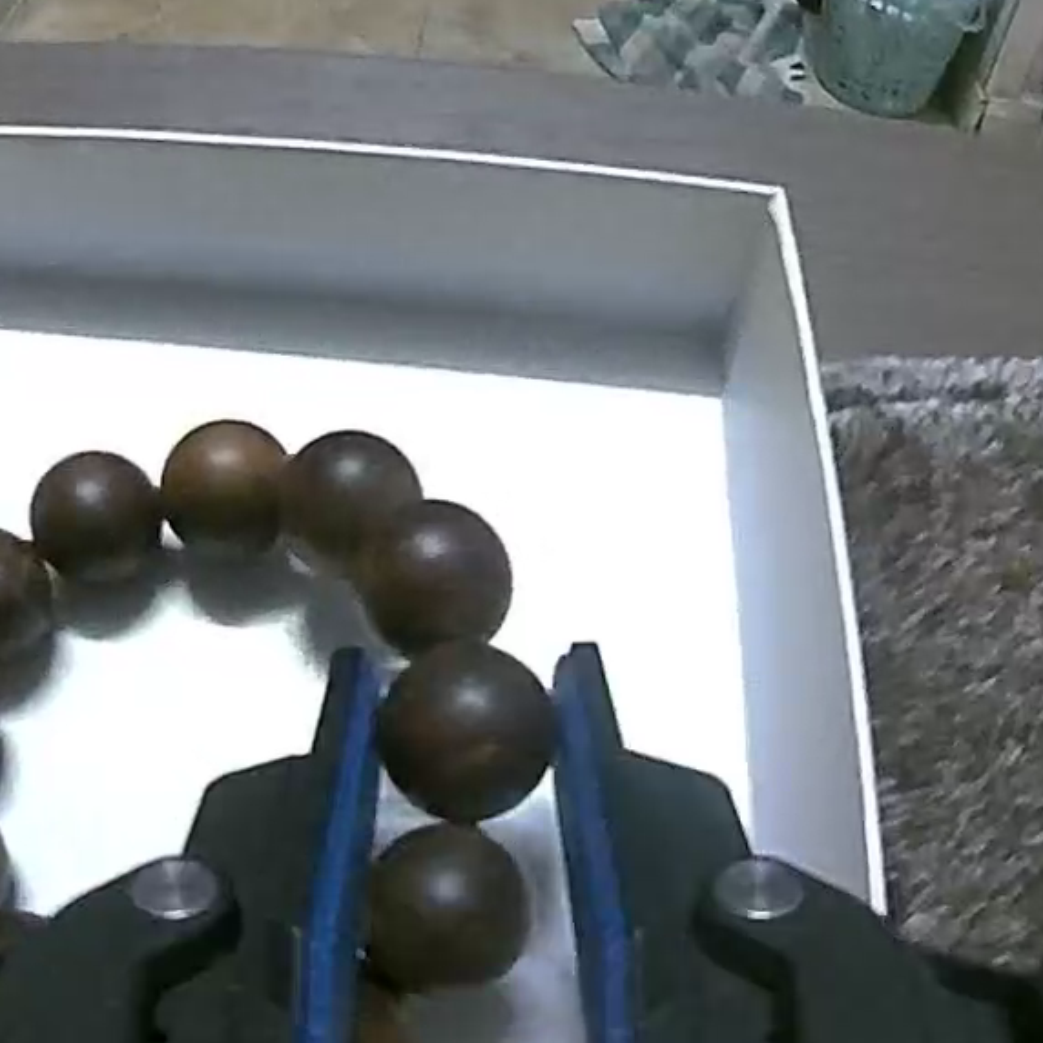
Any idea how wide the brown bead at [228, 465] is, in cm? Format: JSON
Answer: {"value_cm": 1.7}
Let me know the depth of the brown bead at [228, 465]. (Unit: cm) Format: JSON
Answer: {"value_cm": 14.9}
